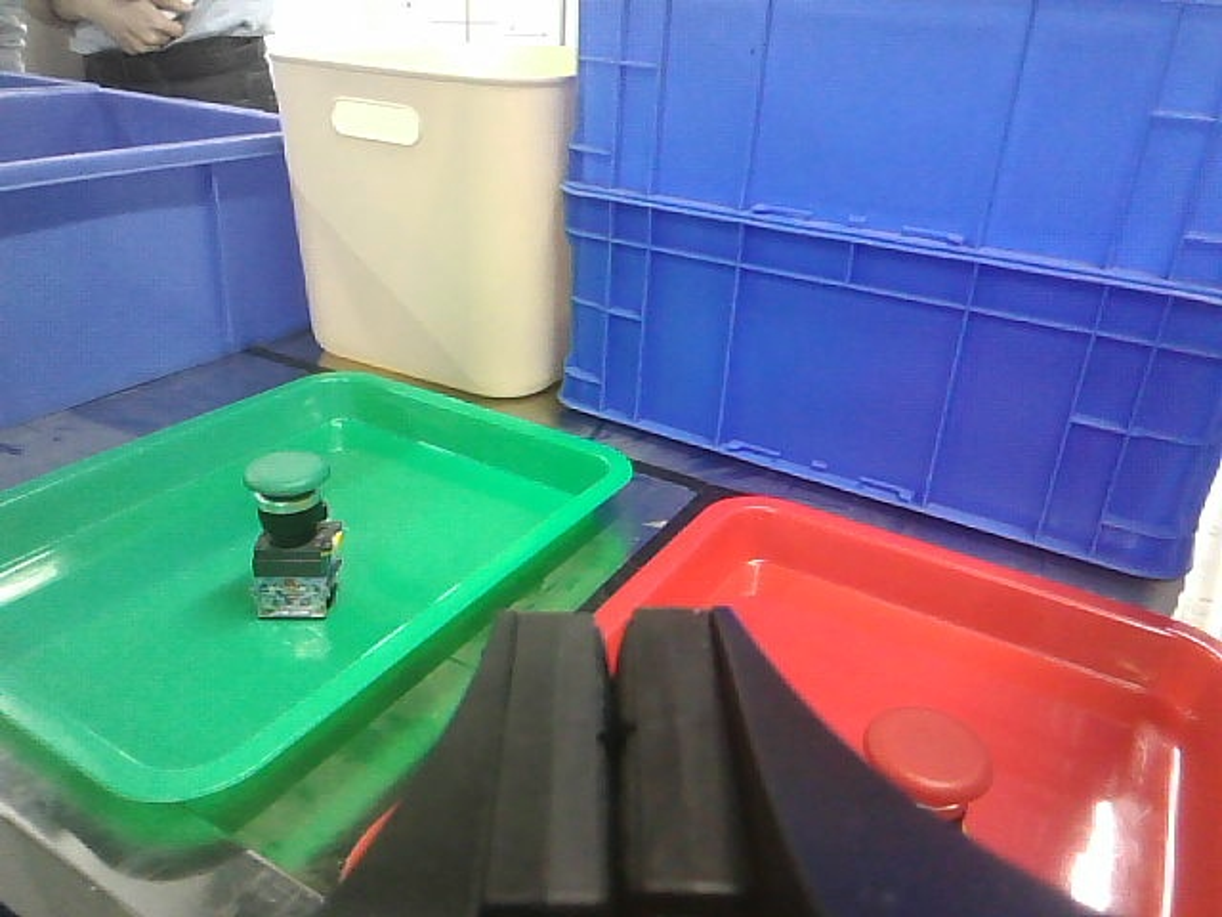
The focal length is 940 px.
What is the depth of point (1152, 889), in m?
0.34
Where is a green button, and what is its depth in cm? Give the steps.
Pixel: (277, 472)
Opposite edges: (245, 474), (327, 474)
Size in the image = 327 - 245 = 82 px
Physical size ~ 3.6 cm
Distance from the camera = focal length * physical size / size in the image = 940 * 3.6 / 82 = 41.3 cm
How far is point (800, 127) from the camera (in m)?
0.54
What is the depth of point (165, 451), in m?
0.56
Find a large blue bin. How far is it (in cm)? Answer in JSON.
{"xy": [149, 258], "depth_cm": 68.2}
